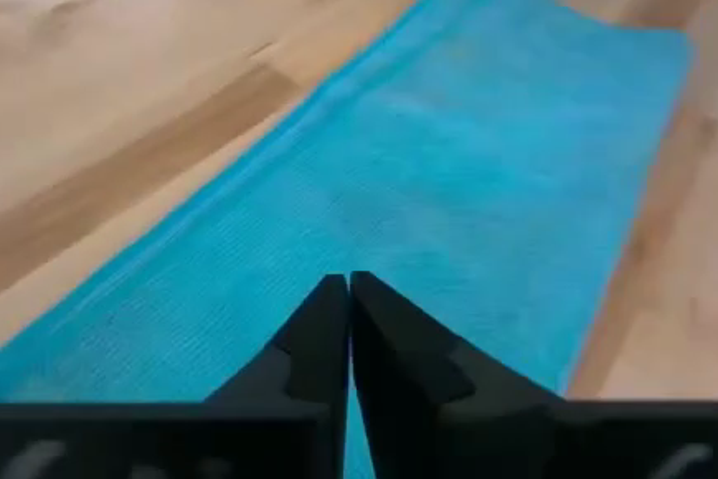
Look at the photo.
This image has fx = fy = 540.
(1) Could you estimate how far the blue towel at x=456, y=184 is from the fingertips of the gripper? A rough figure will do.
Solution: approx. 6 in
